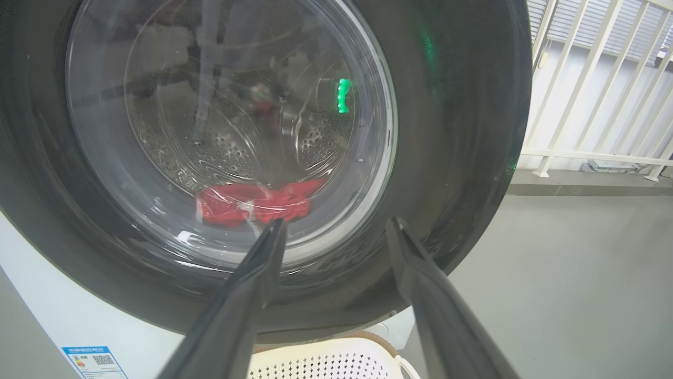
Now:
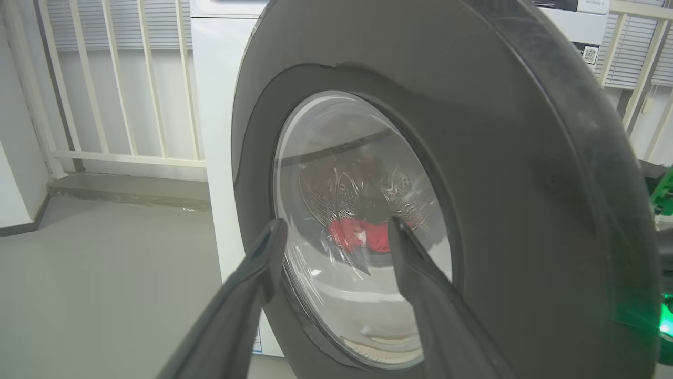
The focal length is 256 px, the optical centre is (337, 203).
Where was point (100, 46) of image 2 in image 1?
out of view
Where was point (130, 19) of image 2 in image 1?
out of view
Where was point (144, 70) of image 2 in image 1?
out of view
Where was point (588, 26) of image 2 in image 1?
out of view
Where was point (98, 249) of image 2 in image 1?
out of view
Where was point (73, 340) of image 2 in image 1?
out of view
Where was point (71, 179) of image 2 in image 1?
out of view
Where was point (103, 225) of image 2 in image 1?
out of view
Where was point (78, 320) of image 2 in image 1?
out of view
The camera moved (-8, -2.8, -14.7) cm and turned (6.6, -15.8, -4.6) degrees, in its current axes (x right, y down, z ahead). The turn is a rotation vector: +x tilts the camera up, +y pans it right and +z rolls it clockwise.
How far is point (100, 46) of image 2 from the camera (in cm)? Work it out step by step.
Same point in image 1: out of view, so can't triangulate
Depth ≈ 115.0 cm
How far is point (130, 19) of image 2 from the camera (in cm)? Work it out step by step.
Same point in image 1: out of view, so can't triangulate
Depth ≈ 109.2 cm
